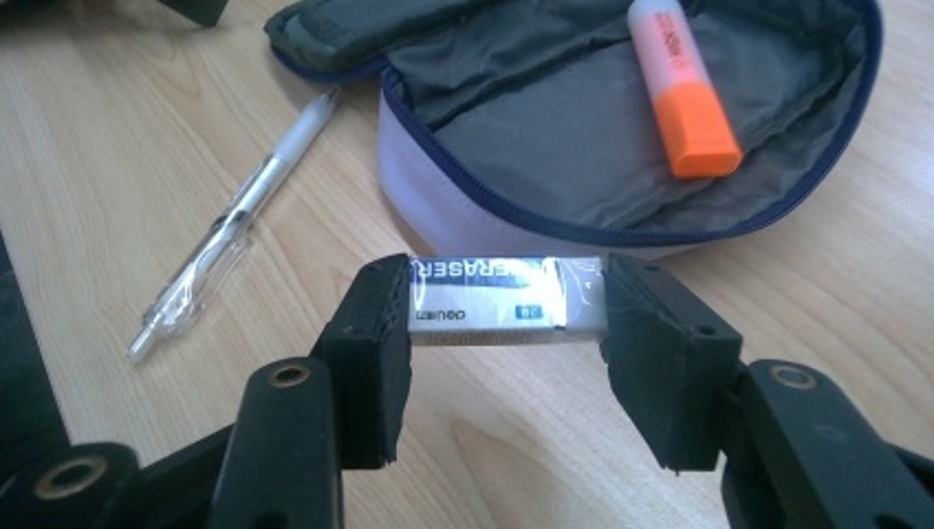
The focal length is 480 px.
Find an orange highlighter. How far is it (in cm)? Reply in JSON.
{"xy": [683, 93], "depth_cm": 19.6}
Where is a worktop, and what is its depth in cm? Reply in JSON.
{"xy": [100, 188], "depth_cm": 21.3}
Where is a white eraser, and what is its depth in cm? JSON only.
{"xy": [505, 300], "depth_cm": 8.9}
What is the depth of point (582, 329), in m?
0.090
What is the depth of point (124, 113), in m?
0.240
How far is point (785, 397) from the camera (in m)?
0.061
